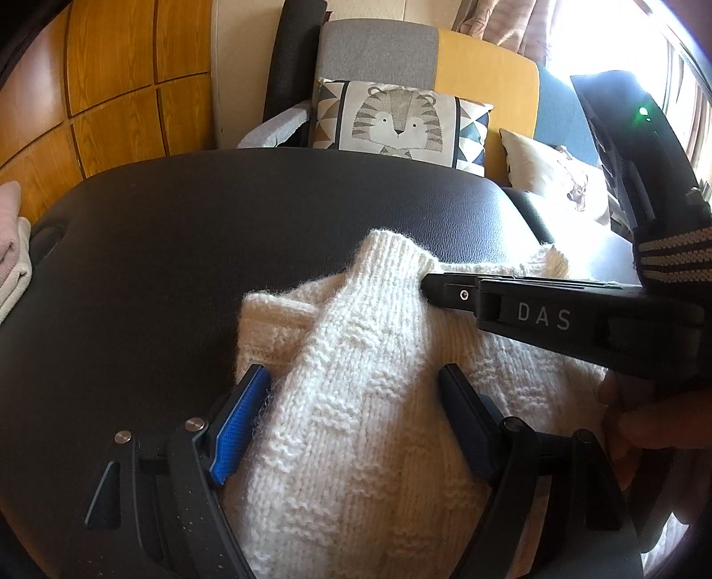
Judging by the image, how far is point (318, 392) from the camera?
0.087 metres

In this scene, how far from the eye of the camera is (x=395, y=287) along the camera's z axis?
135mm

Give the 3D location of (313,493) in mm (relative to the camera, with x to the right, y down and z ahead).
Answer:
(-11, 58, 64)

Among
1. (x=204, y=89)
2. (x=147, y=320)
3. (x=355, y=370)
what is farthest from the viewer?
(x=204, y=89)

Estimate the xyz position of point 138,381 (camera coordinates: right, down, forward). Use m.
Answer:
(-0.120, 0.048, 0.113)

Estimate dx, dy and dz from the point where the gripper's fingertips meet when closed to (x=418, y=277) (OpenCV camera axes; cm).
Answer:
(3.7, -4.5, 1.7)

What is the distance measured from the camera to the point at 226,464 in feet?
0.207

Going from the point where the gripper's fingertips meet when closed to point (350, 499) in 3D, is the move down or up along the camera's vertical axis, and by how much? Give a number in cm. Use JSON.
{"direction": "down", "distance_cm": 2.7}

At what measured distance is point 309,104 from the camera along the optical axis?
68.3 cm

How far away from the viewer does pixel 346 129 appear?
62.5 centimetres

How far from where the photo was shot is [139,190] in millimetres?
269

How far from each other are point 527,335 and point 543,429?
52 mm

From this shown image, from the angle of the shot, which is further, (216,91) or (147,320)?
(216,91)

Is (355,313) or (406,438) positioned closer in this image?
(406,438)

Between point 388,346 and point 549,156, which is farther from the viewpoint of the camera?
point 549,156

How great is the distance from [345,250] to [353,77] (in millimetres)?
759

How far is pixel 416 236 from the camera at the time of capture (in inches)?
8.53

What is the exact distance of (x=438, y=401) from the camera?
0.100m

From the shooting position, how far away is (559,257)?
158 mm

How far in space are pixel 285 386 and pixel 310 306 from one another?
4.6cm

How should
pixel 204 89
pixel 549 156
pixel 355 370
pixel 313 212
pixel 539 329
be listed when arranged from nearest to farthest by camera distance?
pixel 539 329
pixel 355 370
pixel 313 212
pixel 549 156
pixel 204 89

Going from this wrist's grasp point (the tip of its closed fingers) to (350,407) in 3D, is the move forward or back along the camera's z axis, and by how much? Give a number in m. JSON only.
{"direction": "back", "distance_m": 0.043}

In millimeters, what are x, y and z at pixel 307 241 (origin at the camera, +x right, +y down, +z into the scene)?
(-34, -41, 202)

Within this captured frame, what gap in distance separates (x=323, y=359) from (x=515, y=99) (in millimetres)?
988

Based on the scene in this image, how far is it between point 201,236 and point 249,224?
44 millimetres

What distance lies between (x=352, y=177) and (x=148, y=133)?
820 mm

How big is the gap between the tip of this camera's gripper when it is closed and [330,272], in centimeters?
7.2
